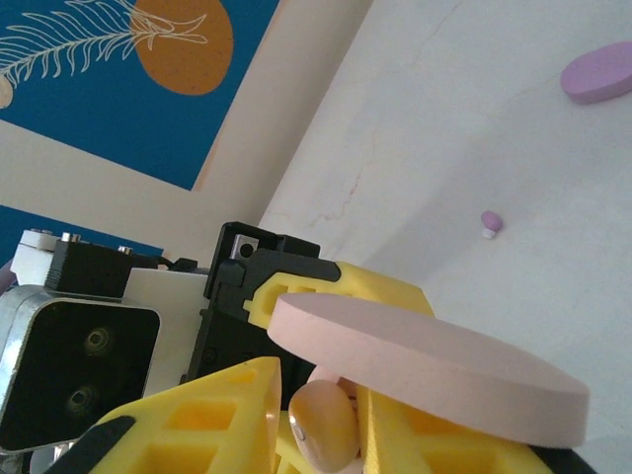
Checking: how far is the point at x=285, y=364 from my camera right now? 166 millimetres.
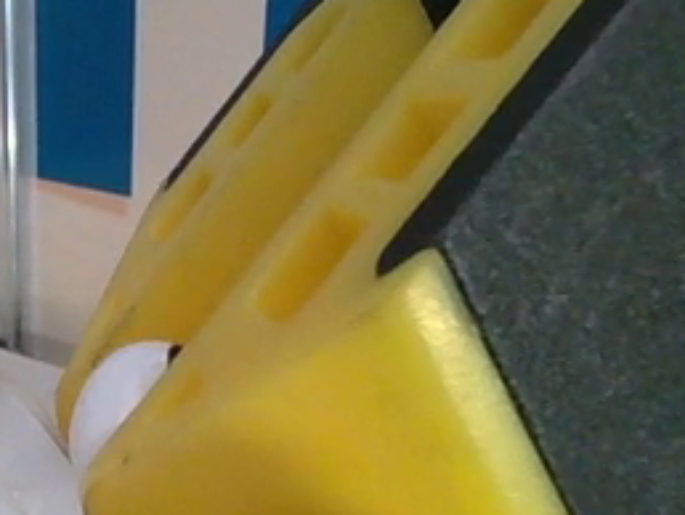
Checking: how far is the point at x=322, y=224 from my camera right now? 78 millimetres.
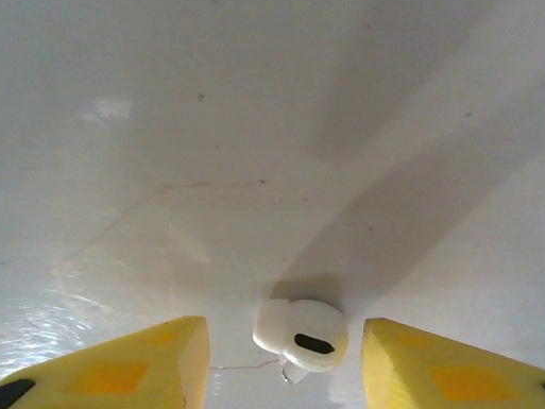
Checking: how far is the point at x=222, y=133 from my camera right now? 73 millimetres.
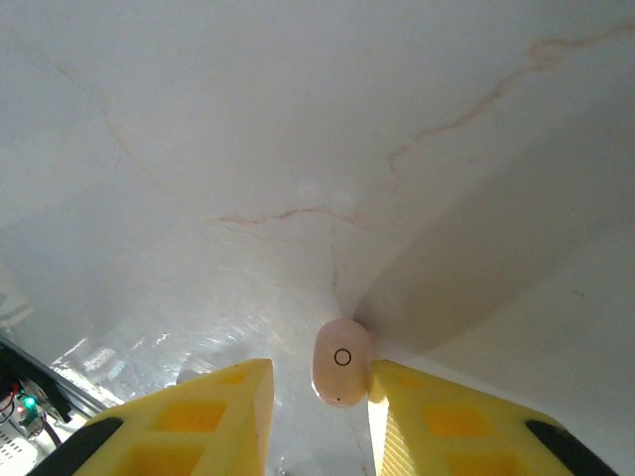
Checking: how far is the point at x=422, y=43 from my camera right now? 60 millimetres.
